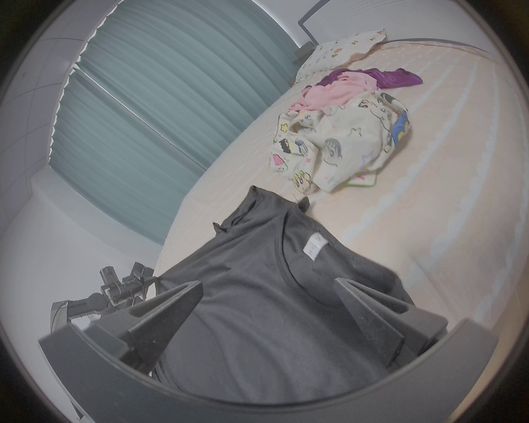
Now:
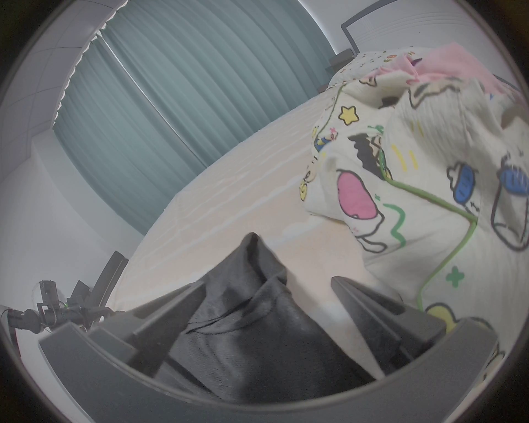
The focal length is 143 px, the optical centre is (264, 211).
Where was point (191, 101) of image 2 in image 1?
[181, 114]
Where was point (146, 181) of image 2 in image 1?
[153, 192]
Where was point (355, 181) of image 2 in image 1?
[277, 155]
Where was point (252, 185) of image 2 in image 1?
[249, 169]
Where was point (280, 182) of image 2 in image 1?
[263, 164]
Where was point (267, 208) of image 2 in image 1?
[258, 175]
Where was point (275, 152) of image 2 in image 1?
[259, 148]
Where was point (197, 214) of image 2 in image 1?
[219, 195]
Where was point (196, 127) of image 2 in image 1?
[190, 137]
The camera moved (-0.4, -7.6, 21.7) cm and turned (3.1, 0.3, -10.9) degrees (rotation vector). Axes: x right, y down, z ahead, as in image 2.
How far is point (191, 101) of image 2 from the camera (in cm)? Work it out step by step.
Match in image 1: (181, 114)
Lens distortion: too large to triangulate
Depth by eye: about 100.8 cm
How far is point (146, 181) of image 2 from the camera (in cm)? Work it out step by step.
Match in image 1: (153, 192)
Lens distortion: too large to triangulate
Depth by eye: about 139.6 cm
